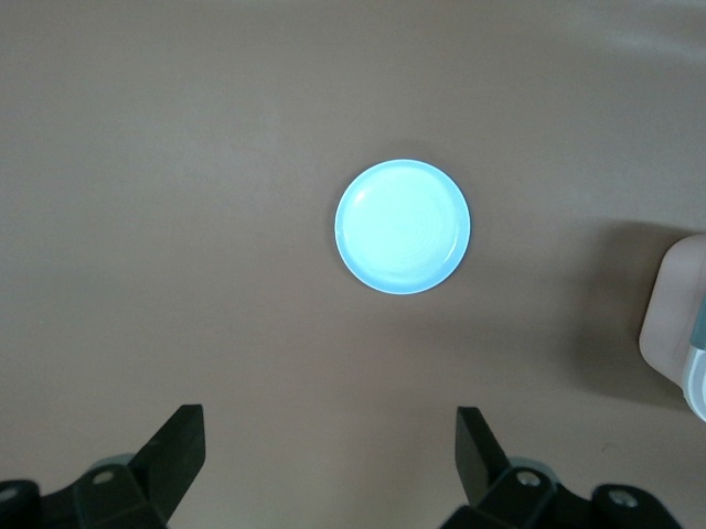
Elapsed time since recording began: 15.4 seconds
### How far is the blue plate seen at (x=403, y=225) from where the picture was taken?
~0.599 m.

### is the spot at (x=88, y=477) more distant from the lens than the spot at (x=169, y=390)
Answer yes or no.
No.

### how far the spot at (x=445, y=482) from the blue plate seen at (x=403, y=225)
~0.402 m.

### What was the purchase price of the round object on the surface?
The photo cannot show its price.

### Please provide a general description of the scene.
A round, light blue object resembling a plate lies on a plain greyish-brown surface. Two black gripper fingers extend into view from the bottom, and a pale object with a blue-grey part is partly visible at the right edge.

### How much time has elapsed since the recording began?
A total of 15.4 seconds has elapsed since the recording began.

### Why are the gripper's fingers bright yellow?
They are black, not yellow.

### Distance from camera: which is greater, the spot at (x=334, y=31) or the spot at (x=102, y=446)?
The spot at (x=102, y=446).

